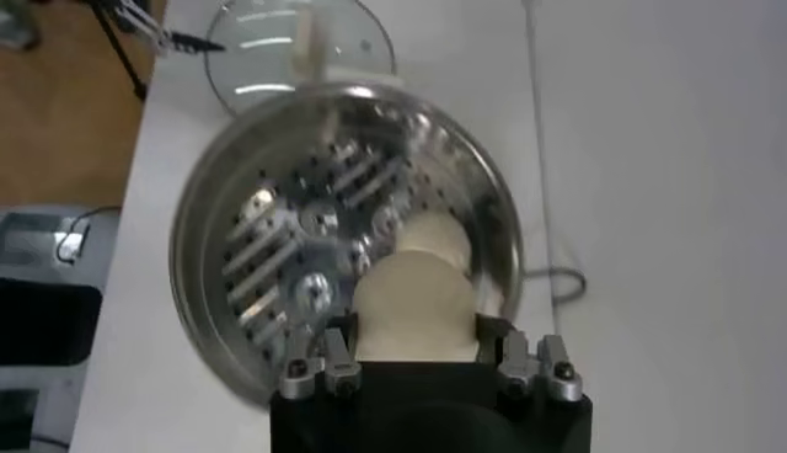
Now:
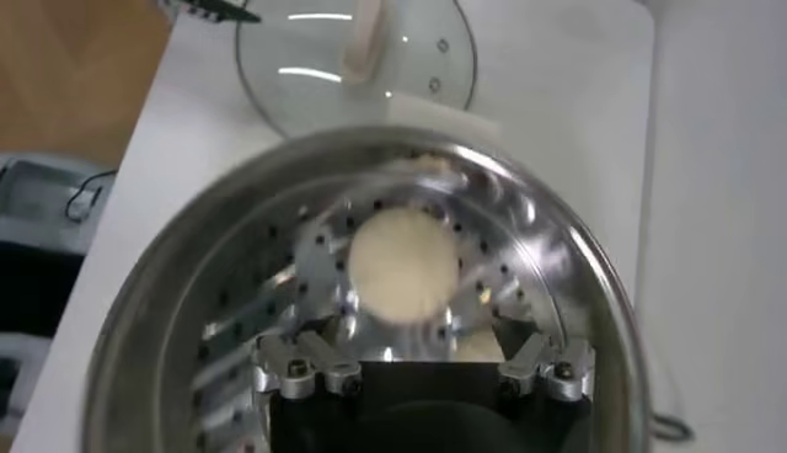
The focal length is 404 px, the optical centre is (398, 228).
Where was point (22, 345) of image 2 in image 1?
[35, 375]
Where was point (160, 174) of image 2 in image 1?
[162, 173]
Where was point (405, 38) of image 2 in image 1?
[337, 49]
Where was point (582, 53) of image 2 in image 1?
[475, 39]
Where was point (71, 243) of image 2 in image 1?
[72, 278]
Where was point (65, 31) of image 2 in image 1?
[27, 95]
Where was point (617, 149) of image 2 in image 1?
[514, 106]
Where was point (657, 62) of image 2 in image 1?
[533, 37]
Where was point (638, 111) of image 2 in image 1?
[525, 75]
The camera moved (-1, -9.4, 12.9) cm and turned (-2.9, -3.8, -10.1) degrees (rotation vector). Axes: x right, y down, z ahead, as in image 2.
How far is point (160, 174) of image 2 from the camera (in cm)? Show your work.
Same point in image 1: (162, 173)
Lens distortion: small
Without the rotation = (162, 173) rotated by (2.9, 3.8, 10.1) degrees = (209, 117)
Disparity in y = 117 - 174 = -57 px
Pixels from centre = 117 - 228 = -111 px
Depth = (focal length · move down - pixels from centre · move ahead) / disparity = (404 · (-9.4) - (-111) · 12.9) / (-57) = (-3797.6 - (-1431.9)) / (-57) = -2365.7 / (-57) = 41.5 cm
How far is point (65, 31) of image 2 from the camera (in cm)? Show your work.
Same point in image 1: (27, 95)
Lens distortion: small
Without the rotation = (27, 95) rotated by (2.9, 3.8, 10.1) degrees = (95, 21)
Disparity in x = 95 - 65 = 30 px
Pixels from centre = 95 - 398 = -303 px
Depth = (focal length · move right - pixels from centre · move ahead) / disparity = (404 · (-1) - (-303) · 12.9) / 30 = (-404 - (-3908.7)) / 30 = 3504.7 / 30 = 116.8 cm
